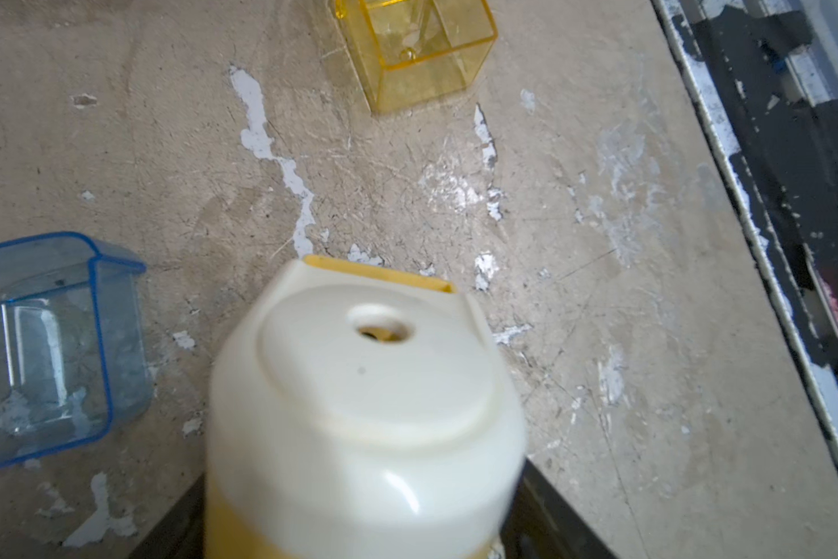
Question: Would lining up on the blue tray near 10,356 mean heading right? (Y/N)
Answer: N.

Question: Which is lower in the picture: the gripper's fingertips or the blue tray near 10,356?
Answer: The gripper's fingertips.

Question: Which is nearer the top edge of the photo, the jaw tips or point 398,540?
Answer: The jaw tips.

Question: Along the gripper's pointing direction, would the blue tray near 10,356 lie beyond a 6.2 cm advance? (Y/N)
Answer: N.

